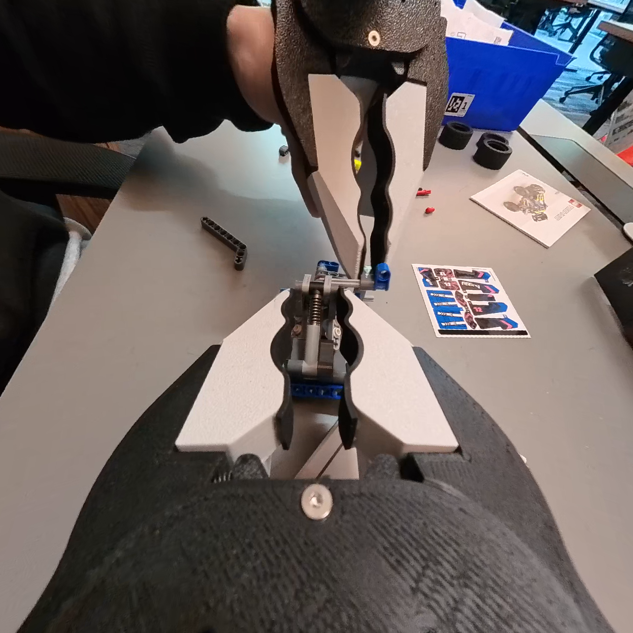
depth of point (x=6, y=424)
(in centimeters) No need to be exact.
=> 14 centimeters.
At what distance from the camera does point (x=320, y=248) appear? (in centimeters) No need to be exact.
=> 25 centimeters.
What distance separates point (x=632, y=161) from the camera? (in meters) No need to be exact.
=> 2.17 meters.
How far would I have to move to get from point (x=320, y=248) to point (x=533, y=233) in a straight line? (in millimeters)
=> 254 millimeters.
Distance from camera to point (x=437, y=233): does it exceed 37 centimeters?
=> No.
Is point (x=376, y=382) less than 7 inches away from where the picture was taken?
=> Yes.
